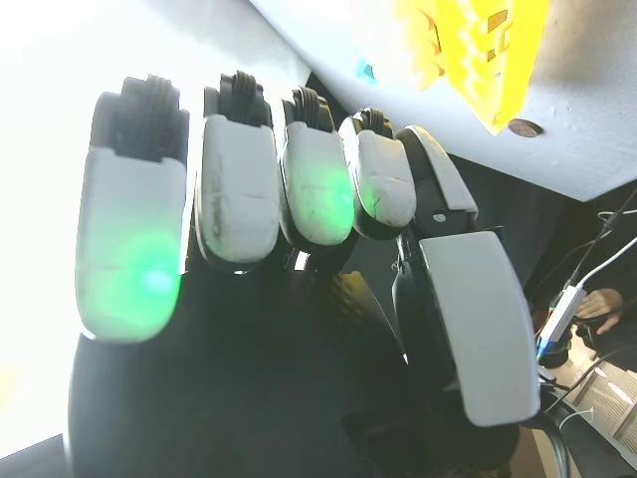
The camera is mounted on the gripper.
Prompt: What is the depth value of the point at (163, 36) in centimeters? Answer in a sentence.
Response: Looking through the camera, the point at (163, 36) is about 43.7cm away.

Prompt: Where along the depth axis is the point at (266, 62), counting from the camera in centimeters? Answer in a sentence.
Response: Along the camera's viewing axis, the point at (266, 62) is 56.1cm out.

Prompt: Find out if the point at (109, 23) is farther than 80cm from the camera
(yes/no)
Response: no

Prompt: In this picture, how far from the camera is the point at (204, 18) in centimeters? Answer in a sentence.
Response: From the viewpoint of this photo, the point at (204, 18) is 46.3cm away.

Prompt: how far apart the point at (163, 36) and the point at (204, 18)
(in centimeters) Answer in a sentence.
Response: The point at (204, 18) lies at a distance from the point at (163, 36) of about 7.1cm.

Prompt: Measure the straight-line distance from the point at (266, 62) to the point at (109, 23). (in centimeters) Answer in a sentence.
Response: Between the point at (266, 62) and the point at (109, 23), the distance is 24.9cm.

